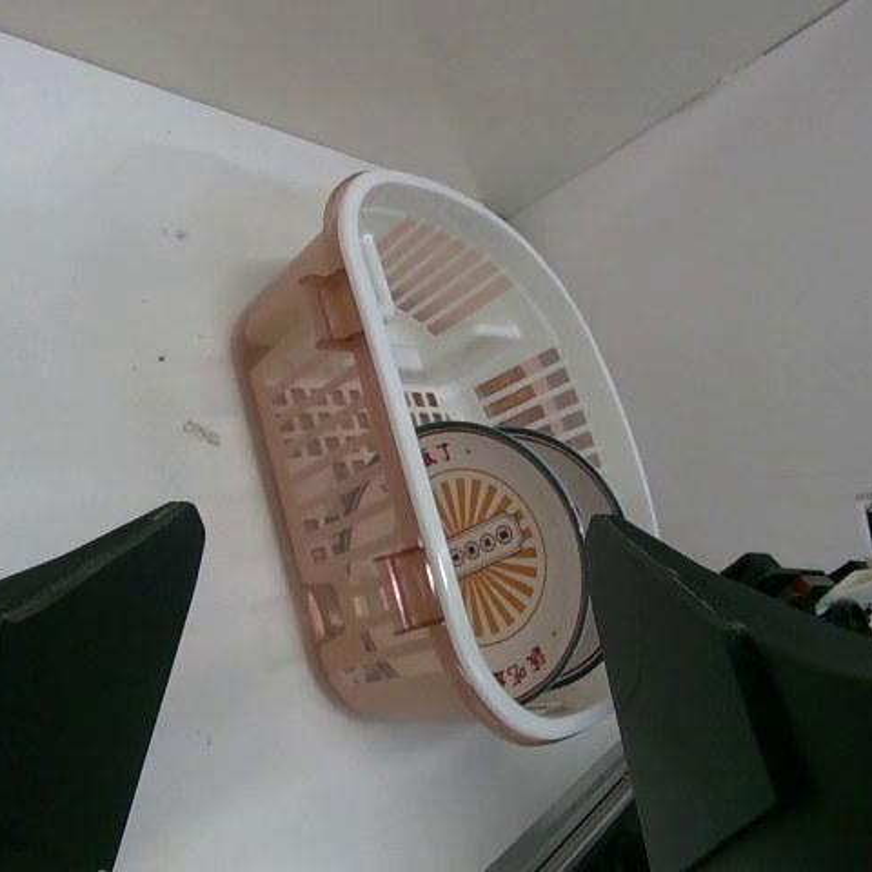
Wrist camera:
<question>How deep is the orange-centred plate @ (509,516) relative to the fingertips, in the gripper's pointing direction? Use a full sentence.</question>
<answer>The orange-centred plate @ (509,516) lies ahead of the gripper tips, along the gripper axis, by 18.2 centimeters.</answer>
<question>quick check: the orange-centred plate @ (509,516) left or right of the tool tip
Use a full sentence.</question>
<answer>The lateral correction needed for the orange-centred plate @ (509,516) is to the right.</answer>
